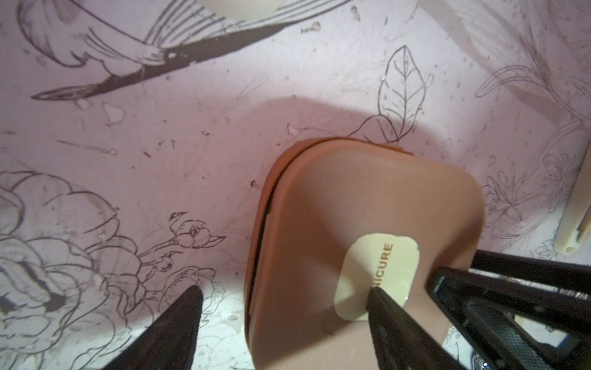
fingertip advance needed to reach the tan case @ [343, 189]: 8 millimetres.
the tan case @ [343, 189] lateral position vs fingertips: Right: 22 millimetres.
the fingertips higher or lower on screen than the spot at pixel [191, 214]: Lower.
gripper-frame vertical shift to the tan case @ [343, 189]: Up: 50 millimetres.
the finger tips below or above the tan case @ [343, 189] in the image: Below.
